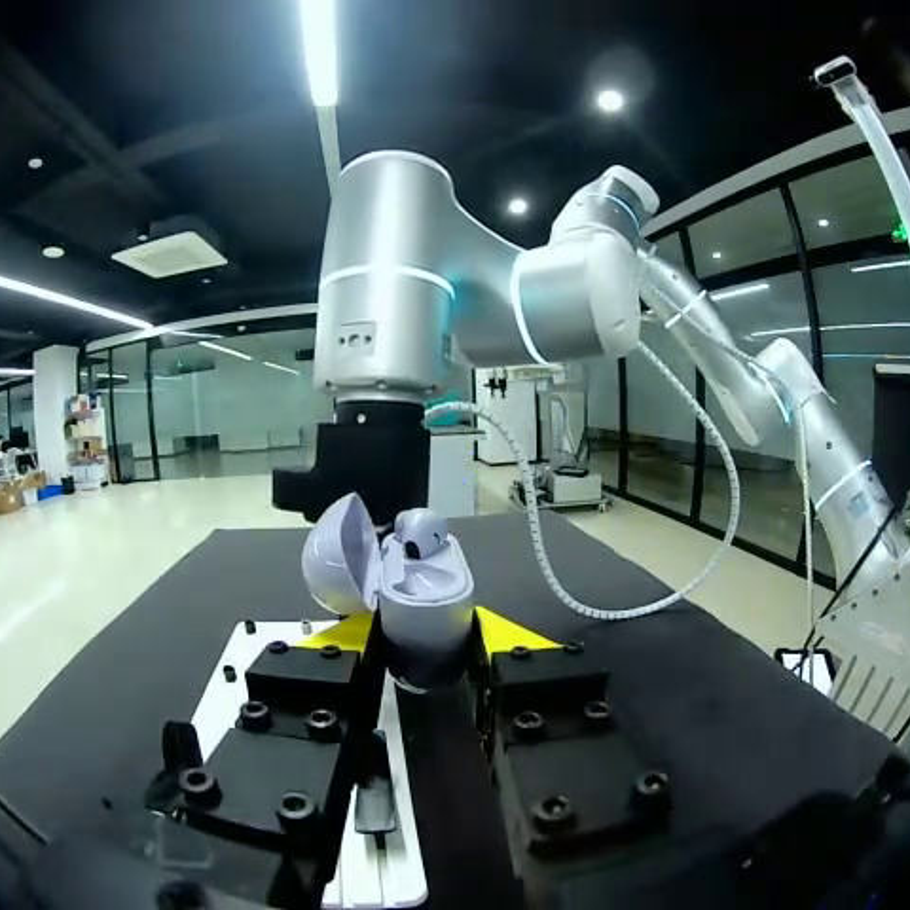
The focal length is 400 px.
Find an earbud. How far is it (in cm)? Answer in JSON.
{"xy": [421, 529], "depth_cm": 11.2}
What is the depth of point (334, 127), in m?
1.592
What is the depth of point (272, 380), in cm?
482.1
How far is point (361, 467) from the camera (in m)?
0.252
